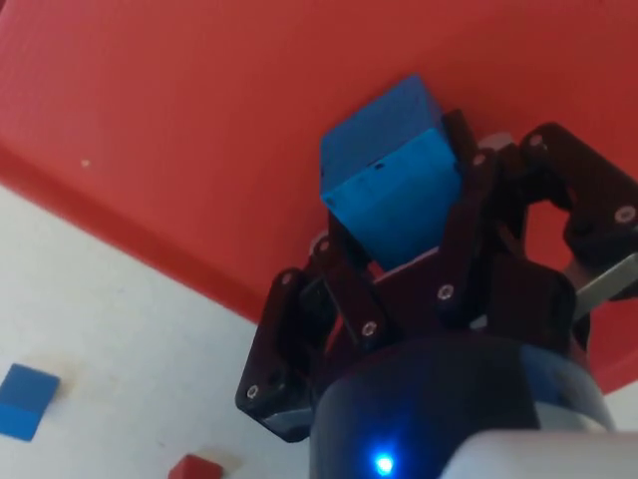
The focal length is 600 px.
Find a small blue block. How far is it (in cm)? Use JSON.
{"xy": [23, 402], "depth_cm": 35.4}
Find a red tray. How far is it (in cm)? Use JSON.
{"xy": [180, 110], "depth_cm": 26.9}
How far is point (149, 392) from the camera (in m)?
0.386
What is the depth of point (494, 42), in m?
0.251
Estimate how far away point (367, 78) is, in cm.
25.9
